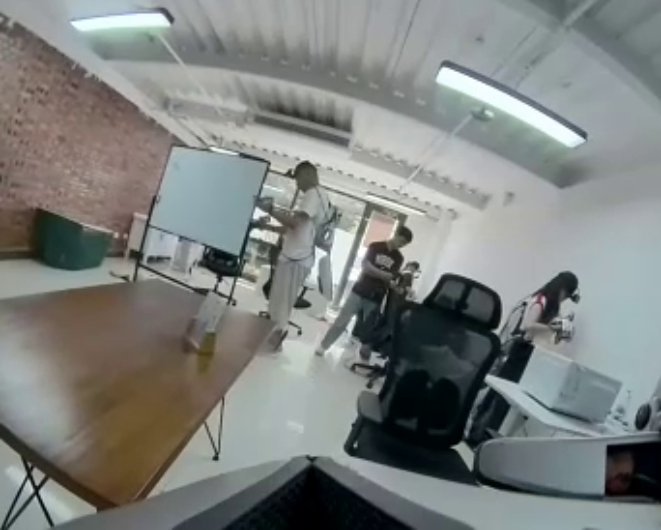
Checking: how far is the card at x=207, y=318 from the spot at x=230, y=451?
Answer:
About 1.02 m
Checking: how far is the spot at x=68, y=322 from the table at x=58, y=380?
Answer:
About 0.25 m
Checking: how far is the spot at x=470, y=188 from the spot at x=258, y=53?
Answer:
About 3.84 m
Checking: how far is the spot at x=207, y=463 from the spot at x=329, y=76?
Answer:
About 3.61 m
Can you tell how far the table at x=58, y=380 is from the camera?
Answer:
About 0.35 m
